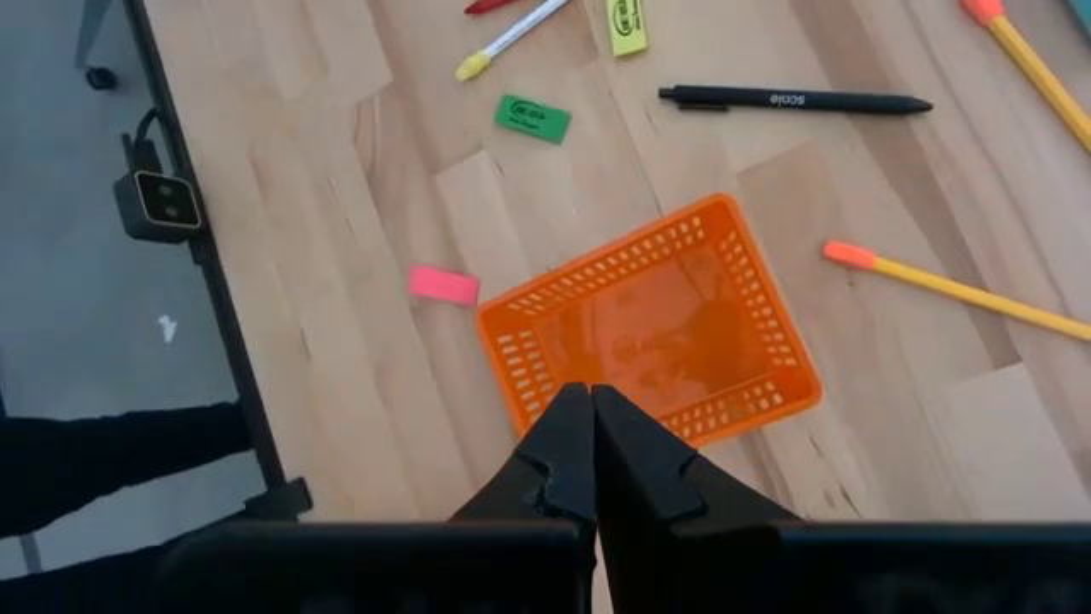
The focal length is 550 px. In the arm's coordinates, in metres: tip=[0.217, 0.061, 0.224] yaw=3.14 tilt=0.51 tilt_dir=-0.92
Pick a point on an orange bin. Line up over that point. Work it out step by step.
Orange bin: pixel (657, 321)
Spot straight below the gripper: (685, 357)
Gap right in the image: about -0.016 m
Gap up in the image: about 0.022 m
Image right, in the arm's axes = (cos(yaw), sin(yaw)) = (cos(3.14), sin(3.14)) = (-1.000, 0.002)
Image up, in the arm's axes = (-sin(yaw), cos(yaw)) = (-0.002, -1.000)
Move = gap right * image right + gap up * image up = -0.016 * (-1.000, 0.002) + 0.022 * (-0.002, -1.000) = (0.016, -0.022) m
Goal = tip + move = (0.217, 0.061) + (0.016, -0.022) = (0.233, 0.039) m
Length of the move = sqrt(0.016^2 + (-0.022)^2) = 0.027 m
Already lined up (within 0.02 m)? 0.027 >= 0.02, so no
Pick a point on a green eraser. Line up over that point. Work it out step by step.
Green eraser: pixel (524, 116)
Spot straight below the gripper: (685, 357)
Gap right in the image: about -0.100 m
Gap up in the image: about 0.157 m
Image right, in the arm's axes = (cos(yaw), sin(yaw)) = (cos(3.14), sin(3.14)) = (-1.000, 0.002)
Image up, in the arm's axes = (-sin(yaw), cos(yaw)) = (-0.002, -1.000)
Move = gap right * image right + gap up * image up = -0.100 * (-1.000, 0.002) + 0.157 * (-0.002, -1.000) = (0.100, -0.157) m
Goal = tip + move = (0.217, 0.061) + (0.100, -0.157) = (0.317, -0.096) m
Length of the move = sqrt(0.100^2 + (-0.157)^2) = 0.186 m
Already lined up (within 0.02 m)? 0.186 >= 0.02, so no
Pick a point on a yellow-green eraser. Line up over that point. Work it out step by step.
Yellow-green eraser: pixel (634, 43)
Spot straight below the gripper: (685, 357)
Gap right in the image: about -0.027 m
Gap up in the image: about 0.194 m
Image right, in the arm's axes = (cos(yaw), sin(yaw)) = (cos(3.14), sin(3.14)) = (-1.000, 0.002)
Image up, in the arm's axes = (-sin(yaw), cos(yaw)) = (-0.002, -1.000)
Move = gap right * image right + gap up * image up = -0.027 * (-1.000, 0.002) + 0.194 * (-0.002, -1.000) = (0.027, -0.194) m
Goal = tip + move = (0.217, 0.061) + (0.027, -0.194) = (0.244, -0.133) m
Length of the move = sqrt(0.027^2 + (-0.194)^2) = 0.196 m
Already lined up (within 0.02 m)? 0.196 >= 0.02, so no
